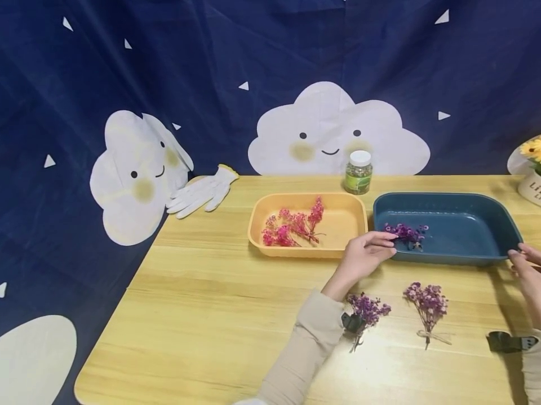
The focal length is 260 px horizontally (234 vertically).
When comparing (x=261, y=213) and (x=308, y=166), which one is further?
(x=308, y=166)

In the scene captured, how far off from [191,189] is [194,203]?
0.076m

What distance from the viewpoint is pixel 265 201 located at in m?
0.665

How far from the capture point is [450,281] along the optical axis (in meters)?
0.472

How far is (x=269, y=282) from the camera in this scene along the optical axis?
21.43 inches

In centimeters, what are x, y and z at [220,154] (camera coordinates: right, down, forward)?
(-13.8, -14.9, 74.2)

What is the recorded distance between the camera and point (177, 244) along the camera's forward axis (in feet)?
2.117

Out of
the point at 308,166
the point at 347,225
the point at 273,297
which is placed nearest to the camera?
the point at 273,297

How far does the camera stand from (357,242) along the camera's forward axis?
1.425 feet

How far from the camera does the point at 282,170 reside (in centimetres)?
75.7

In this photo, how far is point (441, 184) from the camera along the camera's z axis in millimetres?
619

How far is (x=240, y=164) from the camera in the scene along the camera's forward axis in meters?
0.761

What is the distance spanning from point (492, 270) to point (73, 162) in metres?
0.797

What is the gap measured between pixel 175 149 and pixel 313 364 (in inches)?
26.78

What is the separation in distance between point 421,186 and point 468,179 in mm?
124

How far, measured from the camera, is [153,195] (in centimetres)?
68.7

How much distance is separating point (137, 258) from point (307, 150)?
1.673 feet

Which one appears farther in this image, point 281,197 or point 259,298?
point 281,197

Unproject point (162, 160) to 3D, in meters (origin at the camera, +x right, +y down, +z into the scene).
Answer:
(-0.285, -0.124, 0.712)

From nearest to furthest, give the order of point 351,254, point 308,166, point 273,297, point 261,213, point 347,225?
point 351,254
point 273,297
point 347,225
point 261,213
point 308,166

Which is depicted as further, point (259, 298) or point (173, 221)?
point (173, 221)

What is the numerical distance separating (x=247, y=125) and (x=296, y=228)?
0.315m

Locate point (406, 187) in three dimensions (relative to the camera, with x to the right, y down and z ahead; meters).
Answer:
(0.328, -0.039, 0.623)
